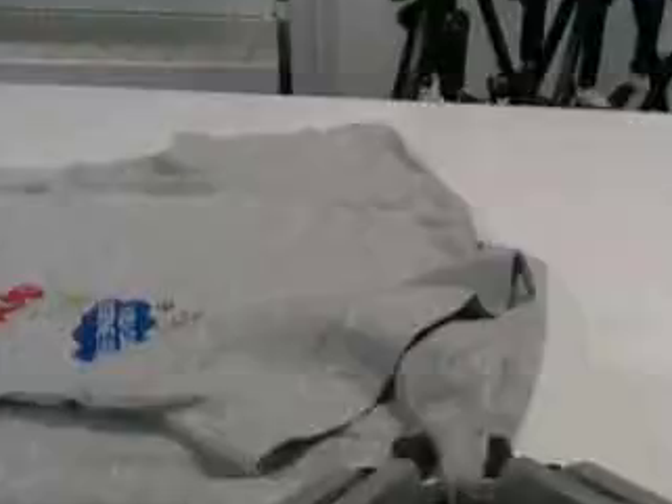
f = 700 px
(1) distance camera the spot at [516, 182]
No need to be exact. Spell it out.
Solution: Fifty-one centimetres.
(2) I want to know how far the spot at [472, 356] is from the camera. No need to be exact. Spell it out.
Solution: Twenty-eight centimetres.
(3) how far between the spot at [612, 350] and the spot at [141, 99]
No need to be exact. Spell it out.
Solution: Fifty-three centimetres.
(4) Which is closer: the spot at [428, 339], the spot at [141, 99]?
Solution: The spot at [428, 339].
(5) How far into the scene is the spot at [612, 350], counting from the camera? No need to be exact. Spell it out.
Solution: Thirty-two centimetres.
(6) For this photo, is the spot at [553, 53] or the spot at [580, 450] closer to the camera?
Solution: The spot at [580, 450].
